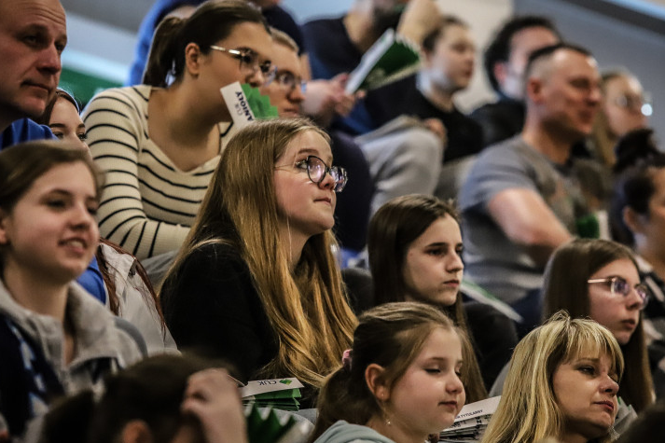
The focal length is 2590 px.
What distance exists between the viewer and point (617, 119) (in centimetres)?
1127

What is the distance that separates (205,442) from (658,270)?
5.05 metres

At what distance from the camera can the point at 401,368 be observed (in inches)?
194

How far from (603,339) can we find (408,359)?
2.56 feet

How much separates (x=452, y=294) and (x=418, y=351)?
4.03 feet

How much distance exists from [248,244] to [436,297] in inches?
33.1

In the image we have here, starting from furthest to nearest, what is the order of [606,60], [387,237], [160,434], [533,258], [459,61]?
[606,60]
[459,61]
[533,258]
[387,237]
[160,434]

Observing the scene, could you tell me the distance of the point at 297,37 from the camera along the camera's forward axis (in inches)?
338

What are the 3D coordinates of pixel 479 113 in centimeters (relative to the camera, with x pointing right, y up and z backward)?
(58, 42, -1012)

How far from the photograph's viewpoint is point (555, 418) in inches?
211

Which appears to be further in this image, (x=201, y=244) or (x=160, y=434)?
(x=201, y=244)

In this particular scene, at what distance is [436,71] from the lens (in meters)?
9.92

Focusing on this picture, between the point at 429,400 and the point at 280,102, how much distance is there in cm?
221

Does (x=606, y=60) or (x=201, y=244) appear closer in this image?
(x=201, y=244)

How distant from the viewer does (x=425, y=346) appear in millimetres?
4966

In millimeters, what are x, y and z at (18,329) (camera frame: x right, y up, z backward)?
(-452, -156, -3727)

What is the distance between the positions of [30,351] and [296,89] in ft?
11.1

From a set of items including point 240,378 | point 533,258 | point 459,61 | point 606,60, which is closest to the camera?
point 240,378

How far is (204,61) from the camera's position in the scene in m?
6.44

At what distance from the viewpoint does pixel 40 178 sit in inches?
152

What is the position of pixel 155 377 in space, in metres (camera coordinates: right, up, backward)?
(-0.23, -0.20, -3.38)

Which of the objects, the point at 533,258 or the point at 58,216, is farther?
the point at 533,258

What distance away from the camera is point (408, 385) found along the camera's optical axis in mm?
4897
